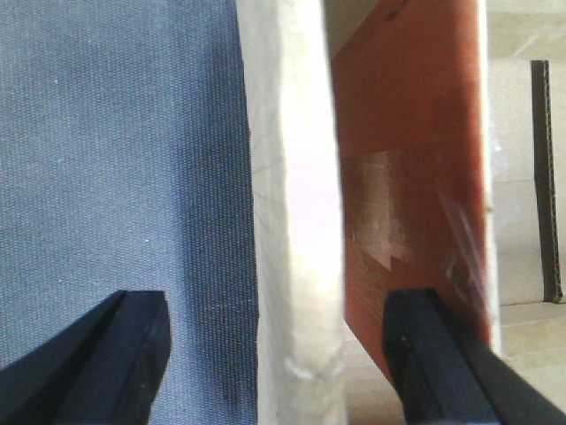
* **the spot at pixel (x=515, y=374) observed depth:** 3.1in
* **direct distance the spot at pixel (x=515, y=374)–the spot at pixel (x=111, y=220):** 8.6in
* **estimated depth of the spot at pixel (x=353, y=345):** 10.4in
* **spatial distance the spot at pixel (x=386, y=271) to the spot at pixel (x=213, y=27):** 6.5in
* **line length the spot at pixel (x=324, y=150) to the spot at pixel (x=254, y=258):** 7.3in
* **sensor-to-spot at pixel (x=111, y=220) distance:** 9.8in
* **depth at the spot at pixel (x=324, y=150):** 2.9in
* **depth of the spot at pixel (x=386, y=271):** 6.7in
